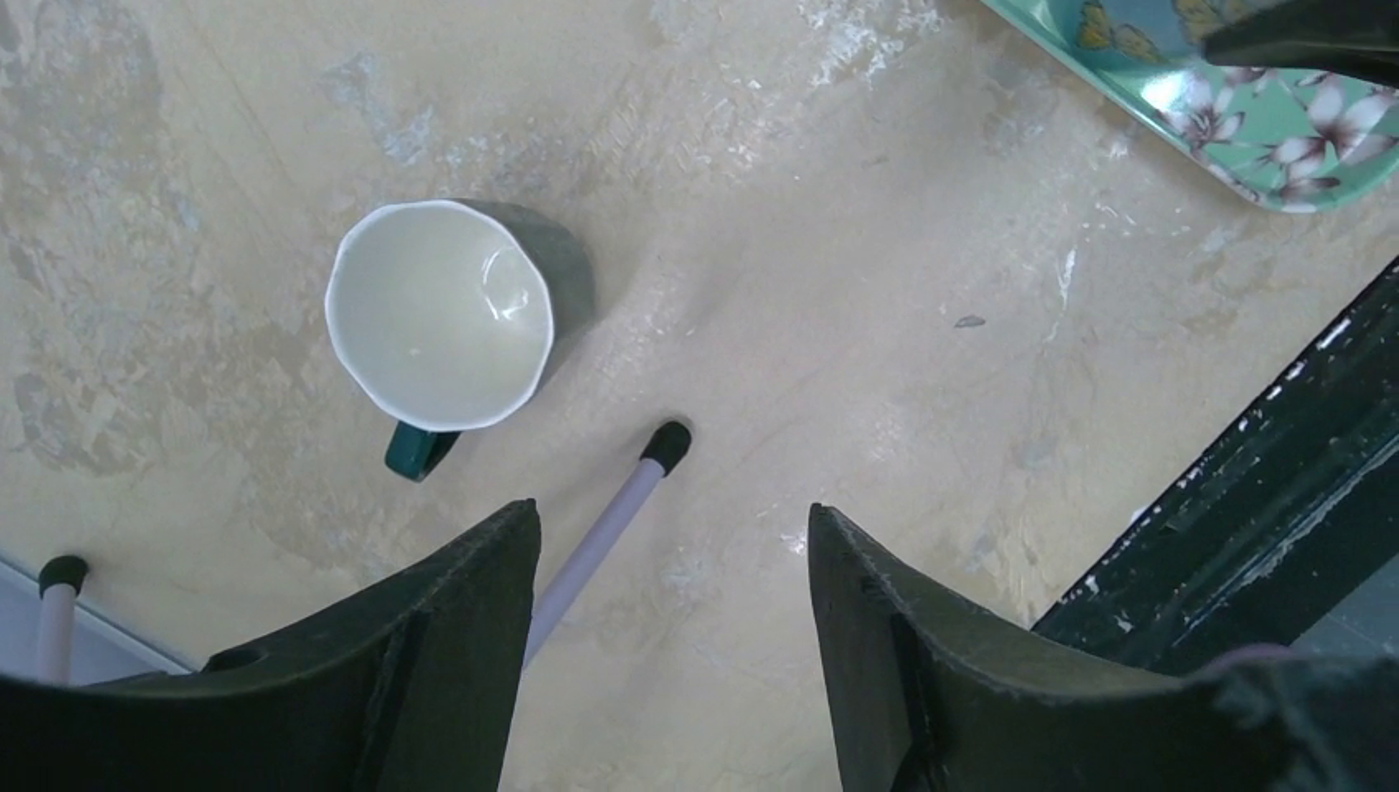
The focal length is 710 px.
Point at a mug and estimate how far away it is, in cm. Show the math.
Location: (444, 243)
Edge pixels: (377, 210), (520, 405)
Apparent size = √((520 − 377)² + (405 − 210)²) = 242 px
True size ≈ 8.3 cm
Distance = focal length × true size ÷ apparent size = 710 × 8.3 ÷ 242 = 24.4 cm
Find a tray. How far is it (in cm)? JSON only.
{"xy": [1289, 131], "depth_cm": 31.5}
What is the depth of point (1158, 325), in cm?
34.5
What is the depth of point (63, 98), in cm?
34.6
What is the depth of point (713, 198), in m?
0.341
